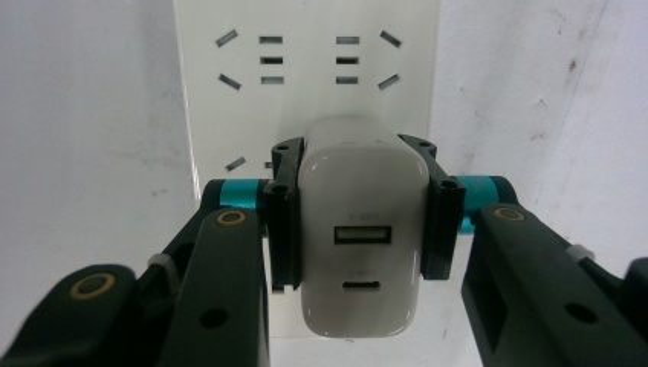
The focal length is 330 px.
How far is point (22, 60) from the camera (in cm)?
13.3
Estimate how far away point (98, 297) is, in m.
0.054
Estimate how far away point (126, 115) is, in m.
0.141
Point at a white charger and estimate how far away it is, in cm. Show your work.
Pixel: (362, 182)
Edge pixels: (301, 227), (422, 227)
Apparent size = 422 - 301 = 121 px
True size: about 3.2 cm
Distance from the camera = focal length * true size / apparent size = 330 * 3.2 / 121 = 8.7 cm
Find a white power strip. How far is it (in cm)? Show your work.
Pixel: (294, 63)
Edge pixels: (185, 95), (430, 95)
Apparent size = 430 - 185 = 245 px
True size: about 8.3 cm
Distance from the camera = focal length * true size / apparent size = 330 * 8.3 / 245 = 11.2 cm
